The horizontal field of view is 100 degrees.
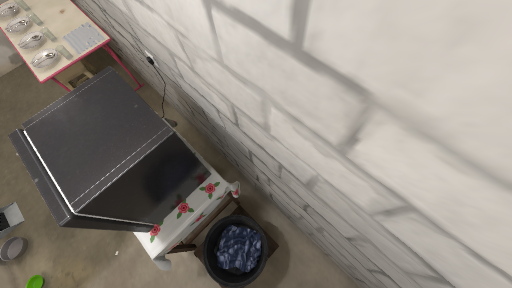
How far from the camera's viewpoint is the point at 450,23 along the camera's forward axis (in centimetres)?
19.7

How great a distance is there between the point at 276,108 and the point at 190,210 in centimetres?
99.0

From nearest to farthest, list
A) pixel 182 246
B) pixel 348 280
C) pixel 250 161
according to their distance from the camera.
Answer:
pixel 250 161, pixel 182 246, pixel 348 280

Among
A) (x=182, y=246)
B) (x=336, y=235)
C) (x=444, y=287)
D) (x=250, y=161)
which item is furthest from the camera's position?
(x=182, y=246)

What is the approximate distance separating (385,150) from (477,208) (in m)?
0.144

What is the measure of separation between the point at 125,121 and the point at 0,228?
7.635ft

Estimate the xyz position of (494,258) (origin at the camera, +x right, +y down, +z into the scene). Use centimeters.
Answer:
(40.4, 19.4, 36.8)

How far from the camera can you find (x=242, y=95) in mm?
687

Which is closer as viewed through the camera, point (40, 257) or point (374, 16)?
point (374, 16)

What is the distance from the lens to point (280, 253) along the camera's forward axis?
1851 millimetres

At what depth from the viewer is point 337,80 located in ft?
1.136

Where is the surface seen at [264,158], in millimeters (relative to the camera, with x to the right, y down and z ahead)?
(41, 70, 1048)

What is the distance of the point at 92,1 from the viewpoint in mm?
1504

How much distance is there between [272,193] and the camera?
1610mm

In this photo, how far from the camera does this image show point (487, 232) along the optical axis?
338 mm

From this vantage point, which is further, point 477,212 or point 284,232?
point 284,232

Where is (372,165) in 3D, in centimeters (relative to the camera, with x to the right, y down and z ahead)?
(23.5, 4.3, 43.8)

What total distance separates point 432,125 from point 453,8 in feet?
0.460

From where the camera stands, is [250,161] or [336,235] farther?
[250,161]

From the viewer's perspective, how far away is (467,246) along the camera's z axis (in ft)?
1.316

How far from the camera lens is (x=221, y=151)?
2.083 meters

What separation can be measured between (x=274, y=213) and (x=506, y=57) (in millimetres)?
1936

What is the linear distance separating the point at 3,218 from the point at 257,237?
8.205 feet
